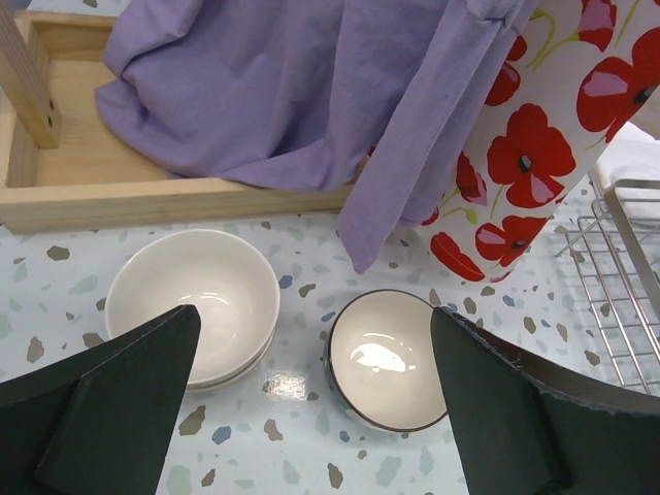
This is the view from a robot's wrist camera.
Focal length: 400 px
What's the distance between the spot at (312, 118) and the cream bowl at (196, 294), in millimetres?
179 millimetres

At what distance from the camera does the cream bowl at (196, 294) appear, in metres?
0.329 metres

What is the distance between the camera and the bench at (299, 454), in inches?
12.9 inches

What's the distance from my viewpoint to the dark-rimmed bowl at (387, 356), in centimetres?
38.1 centimetres

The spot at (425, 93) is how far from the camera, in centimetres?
18.4 centimetres

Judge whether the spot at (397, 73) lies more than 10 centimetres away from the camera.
yes

